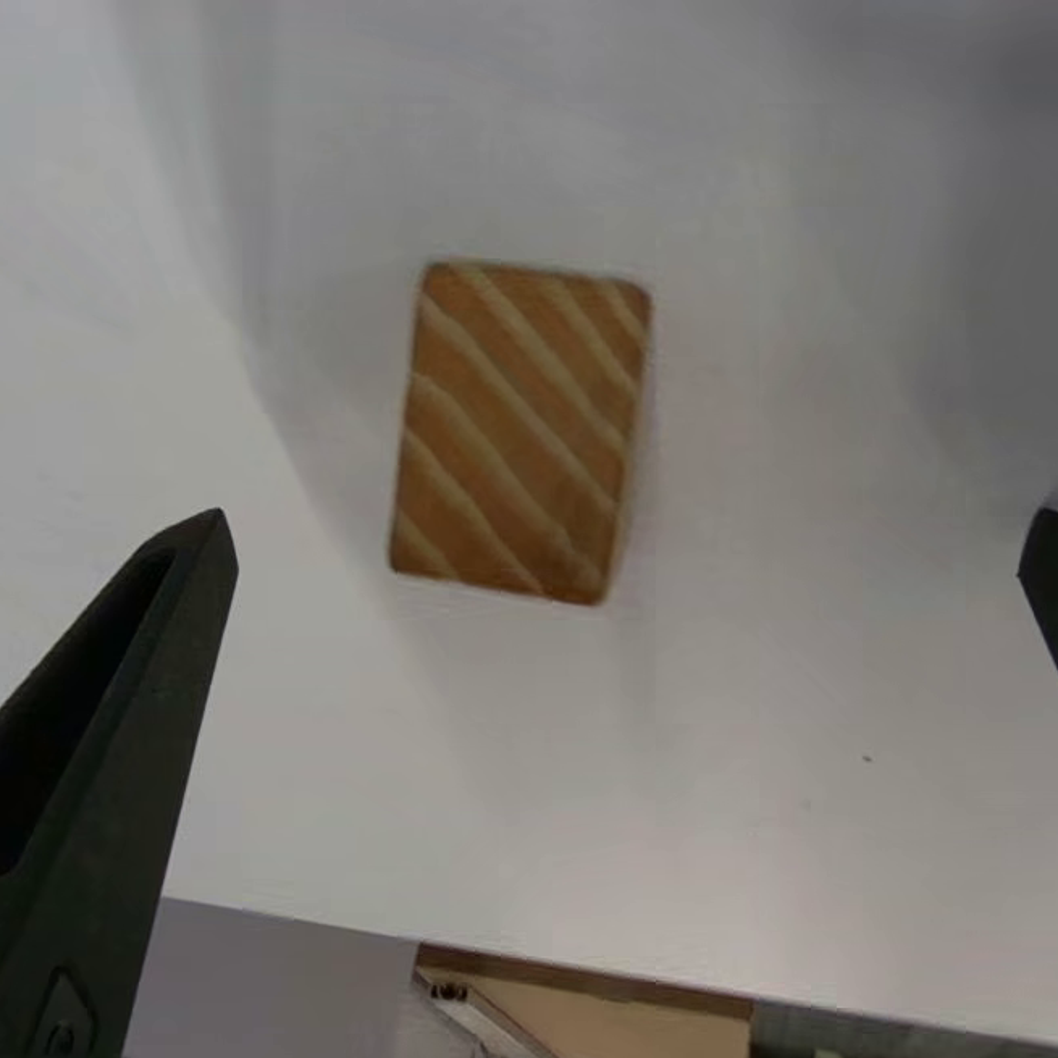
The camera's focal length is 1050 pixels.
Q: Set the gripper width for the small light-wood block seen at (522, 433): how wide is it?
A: 0.026 m.
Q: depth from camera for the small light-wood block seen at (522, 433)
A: 0.115 m.
